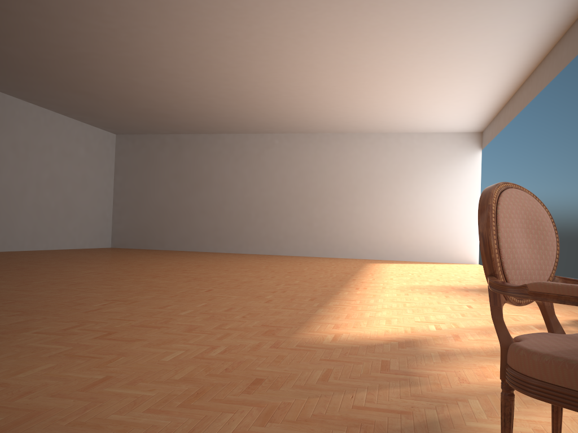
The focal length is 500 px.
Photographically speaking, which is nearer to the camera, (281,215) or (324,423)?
(324,423)

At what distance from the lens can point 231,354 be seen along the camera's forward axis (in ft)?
9.68

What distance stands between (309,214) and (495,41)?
8.84m

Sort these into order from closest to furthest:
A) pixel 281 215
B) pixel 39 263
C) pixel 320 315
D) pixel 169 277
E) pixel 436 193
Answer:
pixel 320 315
pixel 169 277
pixel 39 263
pixel 436 193
pixel 281 215

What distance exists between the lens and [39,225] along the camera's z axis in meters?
14.0

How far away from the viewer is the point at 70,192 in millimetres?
15311

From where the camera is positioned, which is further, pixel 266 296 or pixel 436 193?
pixel 436 193

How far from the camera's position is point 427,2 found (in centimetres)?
694

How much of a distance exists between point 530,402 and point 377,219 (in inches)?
535

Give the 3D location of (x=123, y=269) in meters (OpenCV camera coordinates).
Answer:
(-2.84, 0.81, 8.61)

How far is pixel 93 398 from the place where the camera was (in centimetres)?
212

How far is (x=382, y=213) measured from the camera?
618 inches

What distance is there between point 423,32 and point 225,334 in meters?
6.39

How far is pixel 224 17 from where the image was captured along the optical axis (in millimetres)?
7656

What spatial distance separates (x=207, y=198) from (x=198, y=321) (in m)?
13.2

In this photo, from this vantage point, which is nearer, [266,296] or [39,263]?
[266,296]

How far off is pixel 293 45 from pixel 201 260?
5.57m

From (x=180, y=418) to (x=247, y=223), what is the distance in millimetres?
14705

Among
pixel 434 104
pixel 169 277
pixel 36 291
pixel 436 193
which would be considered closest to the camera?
pixel 36 291

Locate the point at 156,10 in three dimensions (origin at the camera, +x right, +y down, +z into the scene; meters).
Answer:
(-1.99, -3.18, 7.50)

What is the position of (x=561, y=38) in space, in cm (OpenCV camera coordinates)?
(433, -293, 794)

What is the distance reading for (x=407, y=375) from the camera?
2639mm

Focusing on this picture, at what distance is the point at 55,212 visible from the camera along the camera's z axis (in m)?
14.6
